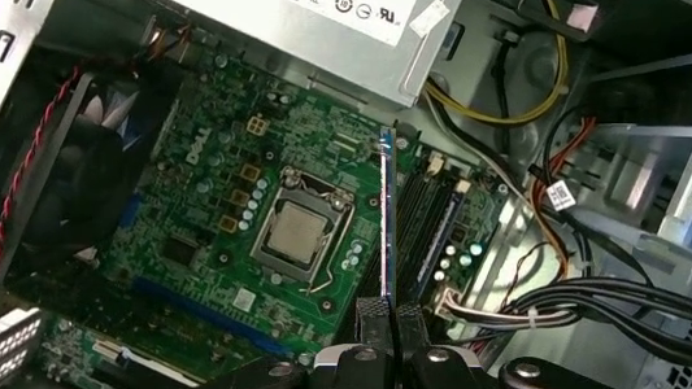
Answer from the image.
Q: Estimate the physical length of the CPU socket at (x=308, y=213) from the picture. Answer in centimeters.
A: 6.6
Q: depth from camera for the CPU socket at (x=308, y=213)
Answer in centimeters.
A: 33.3
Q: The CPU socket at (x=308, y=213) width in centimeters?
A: 4.6
